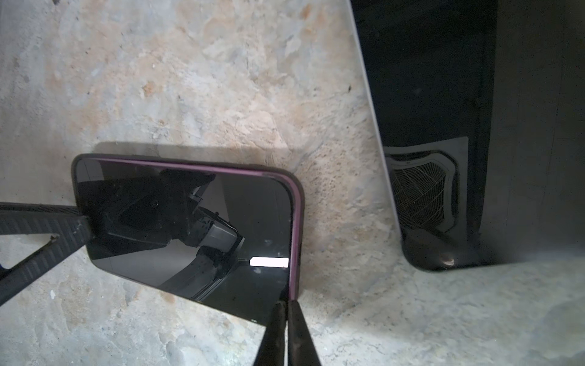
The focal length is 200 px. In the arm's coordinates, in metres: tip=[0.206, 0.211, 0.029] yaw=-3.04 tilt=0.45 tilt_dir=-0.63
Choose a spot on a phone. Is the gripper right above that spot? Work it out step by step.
Phone: at (189, 222)
Spot straight below the gripper: (291, 290)
Gap right in the image ≈ -0.053 m
Gap up in the image ≈ 0.035 m
Image right, in the arm's axes = (cos(yaw), sin(yaw)) = (cos(-3.04), sin(-3.04)) = (-0.995, -0.101)
Image up, in the arm's axes = (-sin(yaw), cos(yaw)) = (0.101, -0.995)
Move = gap right × image right + gap up × image up = -0.053 × (-0.995, -0.101) + 0.035 × (0.101, -0.995) = (0.056, -0.029) m
Target = tip + move = (0.206, 0.211) + (0.056, -0.029) = (0.262, 0.182) m
Length of the move = √(0.056² + (-0.029)²) = 0.063 m
Lined up (within 0.02 m)? 0.063 ≥ 0.02, so no
